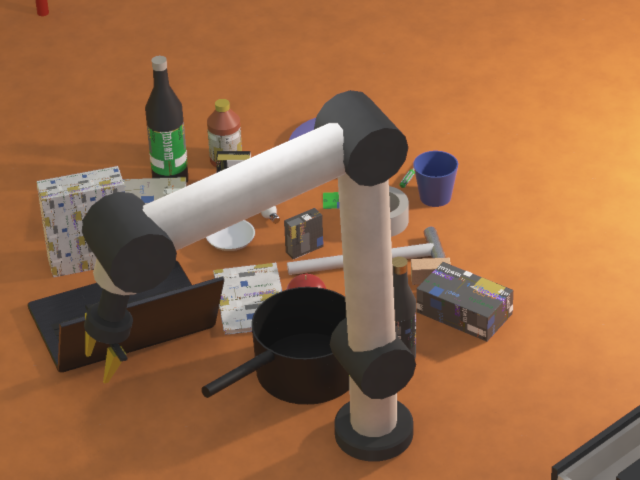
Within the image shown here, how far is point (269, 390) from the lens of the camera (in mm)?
3621

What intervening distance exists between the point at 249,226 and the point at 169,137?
0.250 meters

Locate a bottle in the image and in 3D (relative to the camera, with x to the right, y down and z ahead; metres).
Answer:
(165, 126), at (-0.313, -0.230, 4.008)

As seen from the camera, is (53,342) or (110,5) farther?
(110,5)

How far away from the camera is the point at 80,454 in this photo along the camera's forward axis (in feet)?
11.548

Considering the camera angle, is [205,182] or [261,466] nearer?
[205,182]

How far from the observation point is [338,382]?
141.37 inches

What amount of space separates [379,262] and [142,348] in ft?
2.231

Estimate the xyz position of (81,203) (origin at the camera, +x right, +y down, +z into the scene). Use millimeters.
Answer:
(-460, -70, 3810)

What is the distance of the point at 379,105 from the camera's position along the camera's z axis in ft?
14.197

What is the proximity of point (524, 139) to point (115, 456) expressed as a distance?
1221 millimetres

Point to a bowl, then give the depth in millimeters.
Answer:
(233, 237), 3978 millimeters

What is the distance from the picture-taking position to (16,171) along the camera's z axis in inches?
164.50

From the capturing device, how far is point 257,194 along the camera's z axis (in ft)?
9.885

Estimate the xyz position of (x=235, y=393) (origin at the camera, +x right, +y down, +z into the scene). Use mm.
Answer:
(-155, 282, 3631)

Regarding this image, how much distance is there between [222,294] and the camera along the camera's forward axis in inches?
150.84

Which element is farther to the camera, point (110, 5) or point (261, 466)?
point (110, 5)

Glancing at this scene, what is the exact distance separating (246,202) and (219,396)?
0.710m

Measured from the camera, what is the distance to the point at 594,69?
441.1cm
